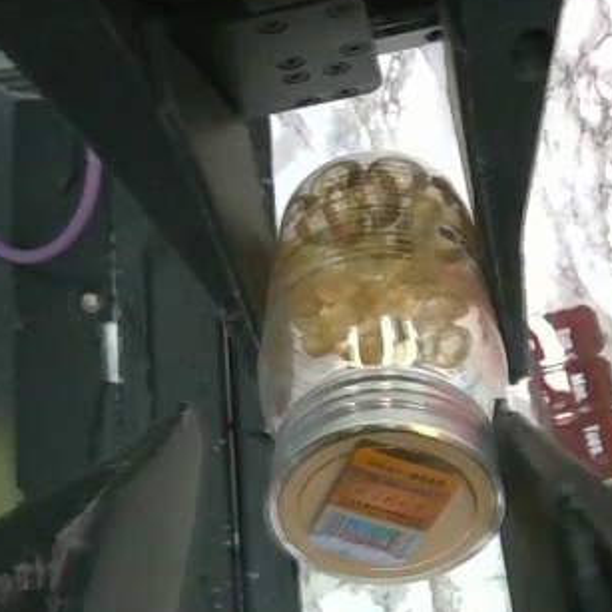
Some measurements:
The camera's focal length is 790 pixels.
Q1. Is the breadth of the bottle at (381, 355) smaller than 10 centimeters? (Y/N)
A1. Y.

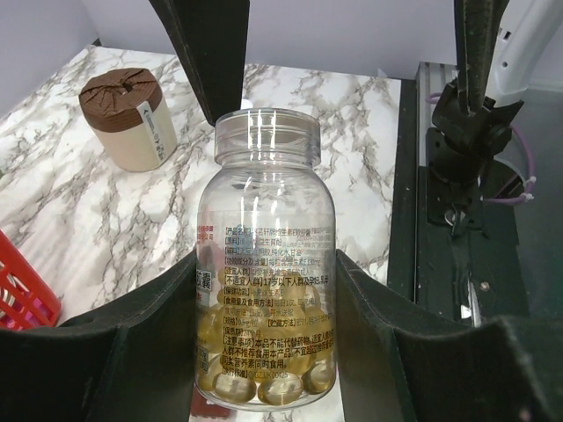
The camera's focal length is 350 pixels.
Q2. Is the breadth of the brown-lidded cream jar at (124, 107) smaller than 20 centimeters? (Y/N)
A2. Y.

